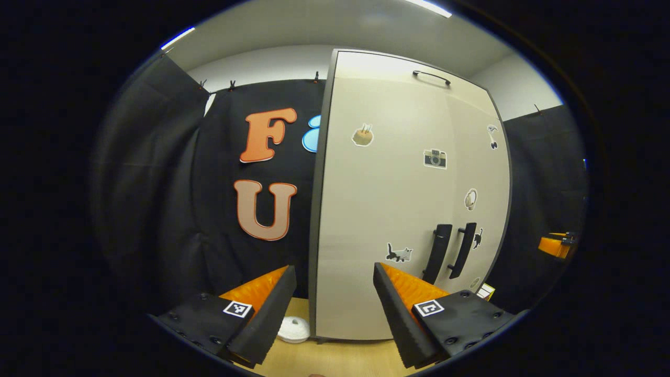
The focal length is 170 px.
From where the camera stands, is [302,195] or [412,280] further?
[302,195]

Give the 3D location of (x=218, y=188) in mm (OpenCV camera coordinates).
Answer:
(-600, -17, 716)

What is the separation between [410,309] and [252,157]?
2.826ft

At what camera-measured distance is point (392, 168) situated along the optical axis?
1.018 feet

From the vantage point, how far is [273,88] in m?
0.825

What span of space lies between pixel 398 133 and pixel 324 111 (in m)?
0.161

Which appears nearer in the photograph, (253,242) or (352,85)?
(352,85)

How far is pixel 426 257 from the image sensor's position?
312 millimetres

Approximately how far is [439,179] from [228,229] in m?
0.922

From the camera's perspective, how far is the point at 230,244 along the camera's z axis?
28.77 inches

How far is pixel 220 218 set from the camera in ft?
2.353

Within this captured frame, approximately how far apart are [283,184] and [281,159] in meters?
0.136

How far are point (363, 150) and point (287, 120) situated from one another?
25.54 inches

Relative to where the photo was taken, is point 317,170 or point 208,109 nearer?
point 317,170

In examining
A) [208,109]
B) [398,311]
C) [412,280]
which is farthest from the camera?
[208,109]

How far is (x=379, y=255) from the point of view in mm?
310

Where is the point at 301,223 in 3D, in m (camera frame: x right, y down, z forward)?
(-0.155, 0.171, 0.760)

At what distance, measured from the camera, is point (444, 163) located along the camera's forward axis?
12.29 inches

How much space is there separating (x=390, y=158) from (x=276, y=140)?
642 millimetres

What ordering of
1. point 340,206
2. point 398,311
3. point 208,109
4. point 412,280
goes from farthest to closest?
point 208,109 > point 340,206 > point 412,280 > point 398,311

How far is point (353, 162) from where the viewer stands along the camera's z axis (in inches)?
12.19

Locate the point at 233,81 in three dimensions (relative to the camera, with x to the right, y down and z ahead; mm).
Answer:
(-757, -928, 820)

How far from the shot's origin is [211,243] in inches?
25.83
